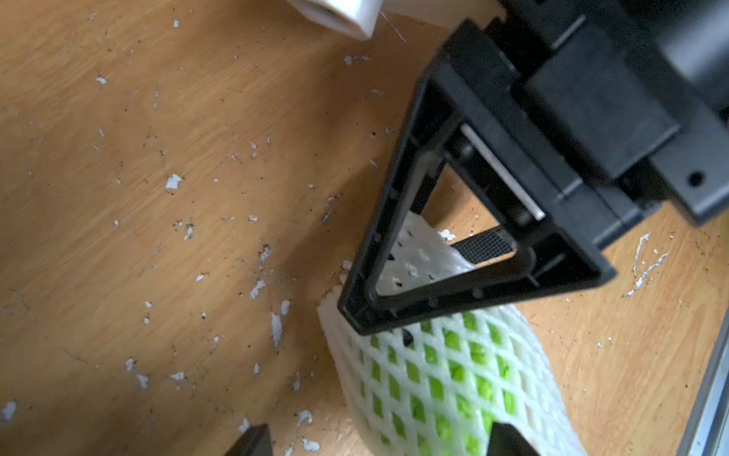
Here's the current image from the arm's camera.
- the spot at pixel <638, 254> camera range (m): 0.238
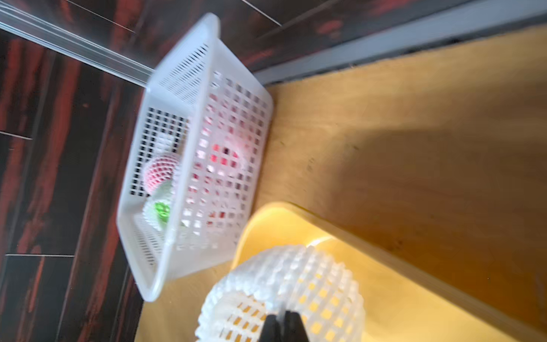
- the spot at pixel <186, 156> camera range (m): 0.221
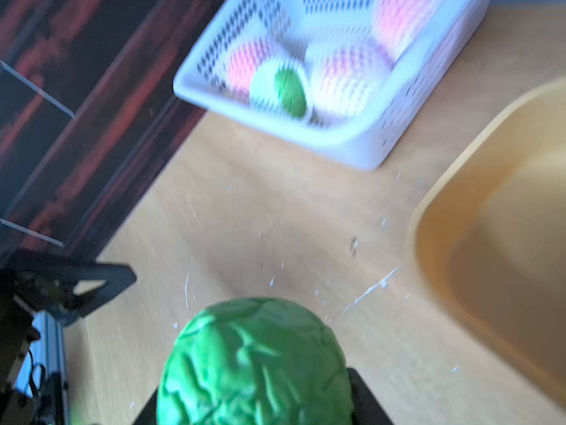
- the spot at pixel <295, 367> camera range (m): 0.066
